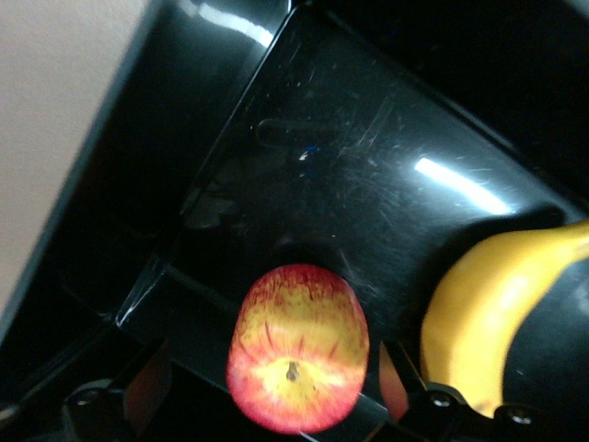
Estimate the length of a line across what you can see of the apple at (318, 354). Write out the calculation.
Actual span ~ 6.0 cm
Edges: (234, 333), (366, 366)
Apparent span = sqrt((366 - 234)**2 + (366 - 333)**2) = 136 px
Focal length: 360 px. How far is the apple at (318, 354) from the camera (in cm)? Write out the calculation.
Distance from the camera = focal length * actual span / apparent span = 360 * 6.0 / 136 = 15.9 cm
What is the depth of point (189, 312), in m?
0.221
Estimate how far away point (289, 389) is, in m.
0.150
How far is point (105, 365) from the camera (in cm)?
20.2
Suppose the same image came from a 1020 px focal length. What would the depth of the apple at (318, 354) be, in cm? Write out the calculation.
Distance from the camera = focal length * actual span / apparent span = 1020 * 6.0 / 136 = 45.0 cm
